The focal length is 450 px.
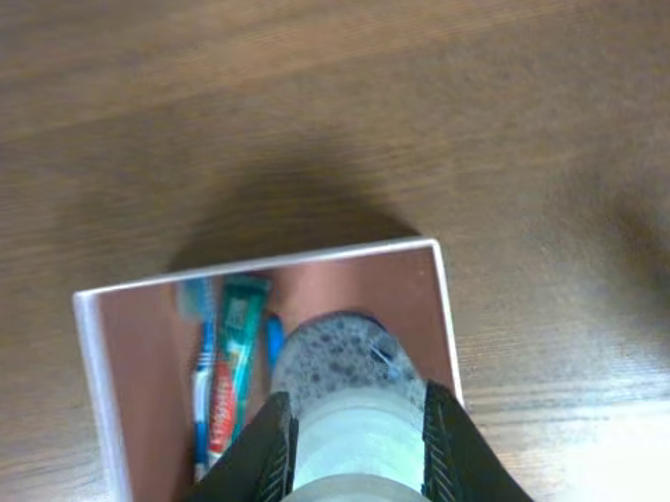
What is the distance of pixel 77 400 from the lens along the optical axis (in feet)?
1.14

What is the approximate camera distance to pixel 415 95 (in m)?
0.30

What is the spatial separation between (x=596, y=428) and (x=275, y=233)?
0.26 m

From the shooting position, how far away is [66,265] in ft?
1.12

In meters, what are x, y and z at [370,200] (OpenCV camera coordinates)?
(0.025, -0.035, 0.311)

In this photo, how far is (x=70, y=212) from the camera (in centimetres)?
33.9

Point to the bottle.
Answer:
[344,354]

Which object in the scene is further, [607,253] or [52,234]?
[52,234]

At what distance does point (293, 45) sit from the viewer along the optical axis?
1.022 feet

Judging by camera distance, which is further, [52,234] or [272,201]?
[52,234]

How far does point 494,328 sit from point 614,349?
0.08 meters

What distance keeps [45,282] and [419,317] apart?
0.925 ft

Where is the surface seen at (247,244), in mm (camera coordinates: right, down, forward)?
(-62, -5, 324)

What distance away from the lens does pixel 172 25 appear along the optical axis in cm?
32.1

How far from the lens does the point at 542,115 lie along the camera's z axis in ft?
0.97

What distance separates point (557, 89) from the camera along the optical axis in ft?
0.96

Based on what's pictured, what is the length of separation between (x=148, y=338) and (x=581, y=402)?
292 mm
